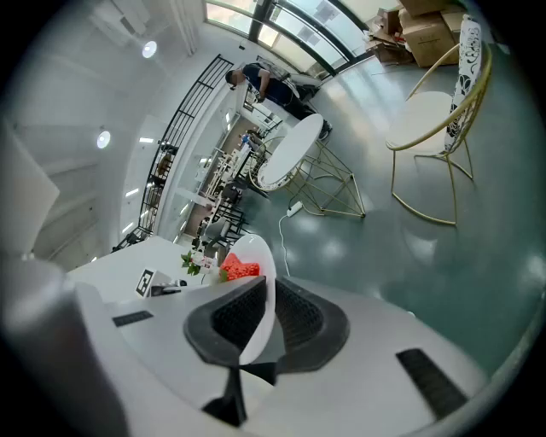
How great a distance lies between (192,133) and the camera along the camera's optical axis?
3.703 metres

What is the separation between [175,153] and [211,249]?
4484mm

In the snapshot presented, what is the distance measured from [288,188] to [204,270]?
1503mm

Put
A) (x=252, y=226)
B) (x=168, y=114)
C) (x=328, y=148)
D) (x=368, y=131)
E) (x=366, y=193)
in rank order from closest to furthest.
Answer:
(x=366, y=193) < (x=368, y=131) < (x=328, y=148) < (x=252, y=226) < (x=168, y=114)

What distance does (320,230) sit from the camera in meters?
1.091

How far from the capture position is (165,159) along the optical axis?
3.978m

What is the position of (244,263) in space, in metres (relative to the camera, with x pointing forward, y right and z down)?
(0.145, -0.032, 0.055)

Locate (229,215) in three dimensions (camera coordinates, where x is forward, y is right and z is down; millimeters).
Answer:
(3187, -1088, -16)

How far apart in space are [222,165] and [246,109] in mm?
3481

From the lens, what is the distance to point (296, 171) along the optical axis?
934 mm

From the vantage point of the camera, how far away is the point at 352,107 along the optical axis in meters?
1.363

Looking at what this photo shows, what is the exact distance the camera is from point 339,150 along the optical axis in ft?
4.173

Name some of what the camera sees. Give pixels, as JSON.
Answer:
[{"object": "plate", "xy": [258, 250]}]

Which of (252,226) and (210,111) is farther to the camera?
(210,111)

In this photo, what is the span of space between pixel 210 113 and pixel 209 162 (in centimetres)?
186.8

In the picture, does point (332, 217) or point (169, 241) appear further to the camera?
point (169, 241)

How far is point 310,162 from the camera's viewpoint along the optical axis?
1622 mm

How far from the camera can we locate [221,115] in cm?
446.2
